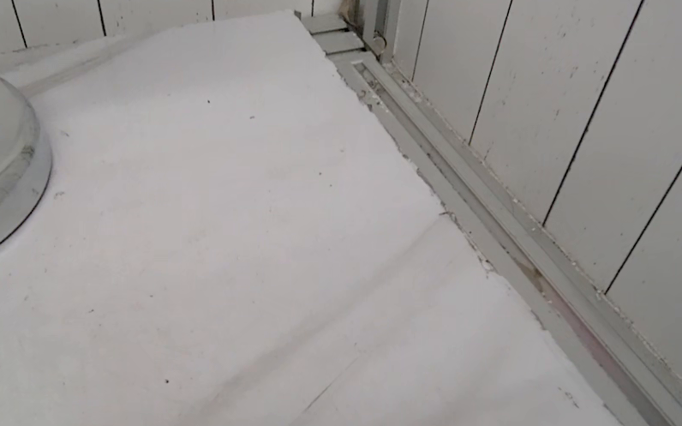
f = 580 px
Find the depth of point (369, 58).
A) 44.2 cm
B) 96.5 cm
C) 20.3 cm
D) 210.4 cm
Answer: A) 44.2 cm
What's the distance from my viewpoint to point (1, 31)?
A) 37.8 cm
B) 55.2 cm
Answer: A) 37.8 cm
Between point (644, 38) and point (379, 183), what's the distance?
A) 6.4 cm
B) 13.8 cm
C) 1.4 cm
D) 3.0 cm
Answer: B) 13.8 cm
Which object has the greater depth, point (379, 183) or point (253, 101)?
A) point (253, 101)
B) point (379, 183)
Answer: A) point (253, 101)
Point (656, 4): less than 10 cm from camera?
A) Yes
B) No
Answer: B) No
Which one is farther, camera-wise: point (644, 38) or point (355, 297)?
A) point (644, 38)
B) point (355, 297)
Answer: A) point (644, 38)
